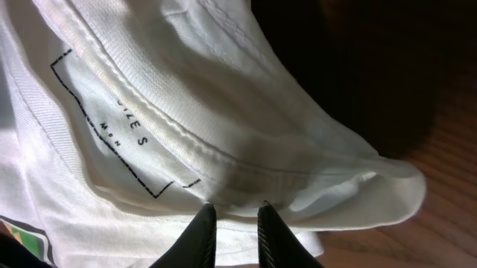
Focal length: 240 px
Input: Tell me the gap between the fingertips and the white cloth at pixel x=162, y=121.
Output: 61 mm
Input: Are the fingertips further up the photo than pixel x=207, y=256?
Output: yes
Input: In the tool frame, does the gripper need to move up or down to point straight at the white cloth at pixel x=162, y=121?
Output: up
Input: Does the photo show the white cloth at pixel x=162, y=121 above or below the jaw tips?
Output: above
